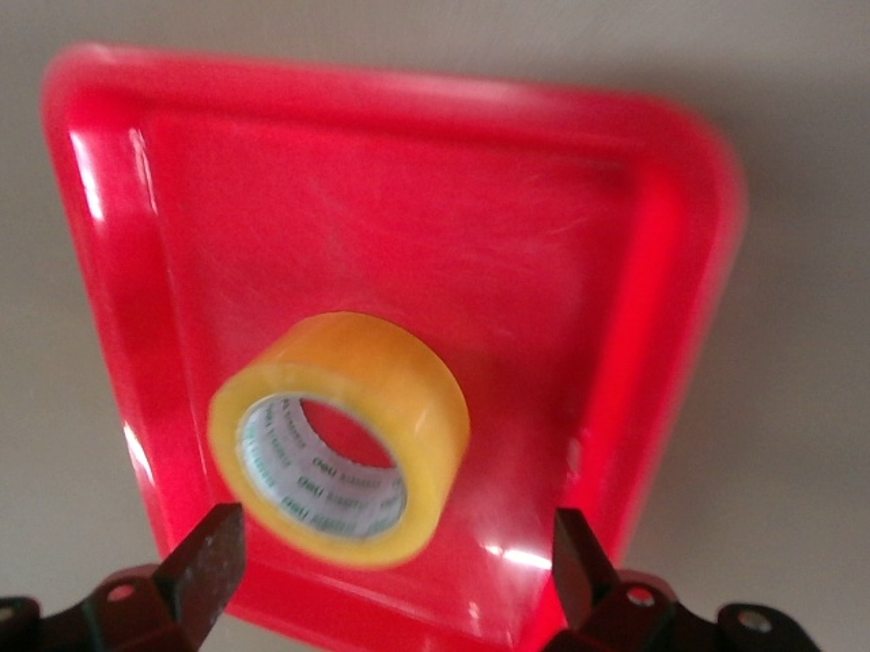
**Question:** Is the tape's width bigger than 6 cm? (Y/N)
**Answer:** Y

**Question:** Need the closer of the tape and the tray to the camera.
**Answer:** tray

